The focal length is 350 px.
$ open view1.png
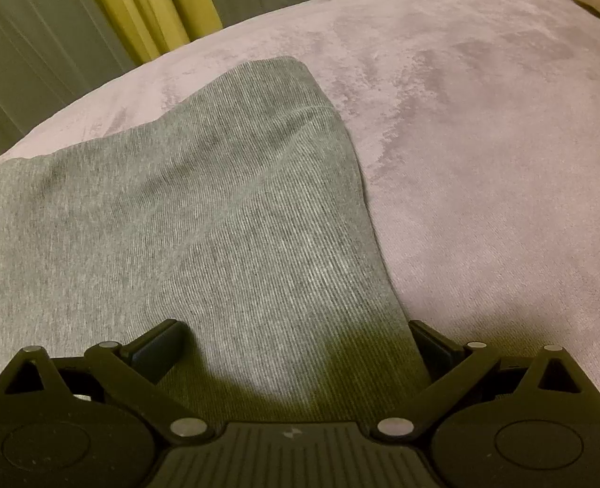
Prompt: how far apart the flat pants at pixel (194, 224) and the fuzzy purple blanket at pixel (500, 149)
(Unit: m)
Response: Close to 0.174 m.

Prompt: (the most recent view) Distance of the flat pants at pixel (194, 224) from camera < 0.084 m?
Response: Nope.

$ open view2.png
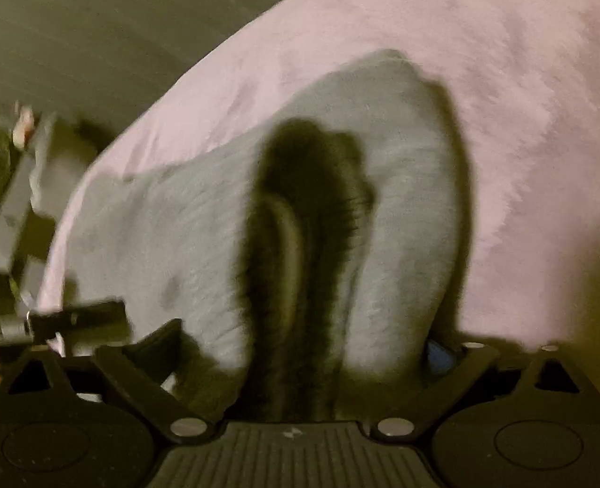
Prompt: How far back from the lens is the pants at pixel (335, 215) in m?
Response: Its depth is about 0.140 m.

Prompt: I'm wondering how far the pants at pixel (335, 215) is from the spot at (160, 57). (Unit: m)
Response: Around 1.376 m, point to point.

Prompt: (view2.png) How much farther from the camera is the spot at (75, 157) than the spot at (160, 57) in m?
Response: It's 0.219 m farther away.

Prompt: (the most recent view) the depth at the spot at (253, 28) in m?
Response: It's about 0.389 m away.

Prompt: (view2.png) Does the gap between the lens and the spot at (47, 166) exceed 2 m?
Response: Nope.

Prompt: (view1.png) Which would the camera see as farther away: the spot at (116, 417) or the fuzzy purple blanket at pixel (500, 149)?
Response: Looks like the fuzzy purple blanket at pixel (500, 149).

